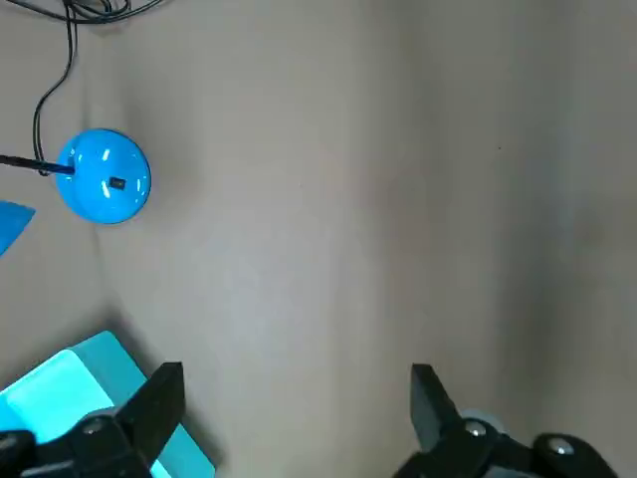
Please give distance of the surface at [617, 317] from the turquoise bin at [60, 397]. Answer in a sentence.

Taking depth into account, the surface at [617, 317] and the turquoise bin at [60, 397] are 90.5 cm apart.

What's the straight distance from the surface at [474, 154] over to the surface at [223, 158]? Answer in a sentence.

Taking depth into account, the surface at [474, 154] and the surface at [223, 158] are 37.5 cm apart.

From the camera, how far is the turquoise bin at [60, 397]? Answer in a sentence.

As far as I can tell, the turquoise bin at [60, 397] is 62.5 cm from the camera.

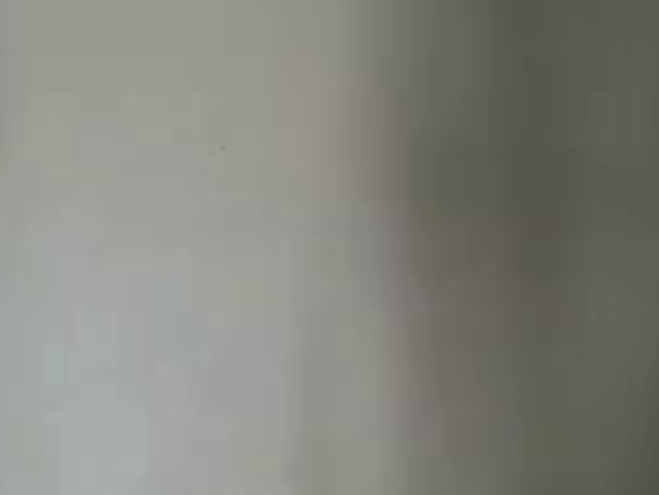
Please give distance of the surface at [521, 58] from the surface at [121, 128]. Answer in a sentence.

Taking depth into account, the surface at [521, 58] and the surface at [121, 128] are 26.1 cm apart.

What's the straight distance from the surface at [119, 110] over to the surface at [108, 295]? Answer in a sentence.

Taking depth into account, the surface at [119, 110] and the surface at [108, 295] are 12.2 cm apart.

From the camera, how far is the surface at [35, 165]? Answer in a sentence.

As far as I can tell, the surface at [35, 165] is 57.1 cm from the camera.

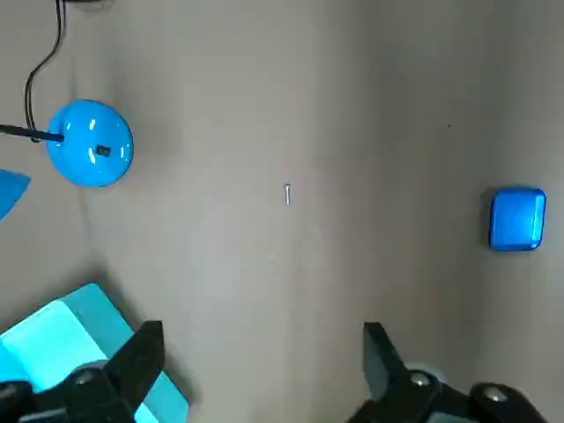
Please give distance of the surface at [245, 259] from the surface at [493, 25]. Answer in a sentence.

Taking depth into account, the surface at [245, 259] and the surface at [493, 25] are 55.4 cm apart.

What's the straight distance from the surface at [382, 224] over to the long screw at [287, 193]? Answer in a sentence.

Taking depth into account, the surface at [382, 224] and the long screw at [287, 193] are 17.3 cm apart.

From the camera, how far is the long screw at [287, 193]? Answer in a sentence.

As far as I can tell, the long screw at [287, 193] is 58.2 cm from the camera.

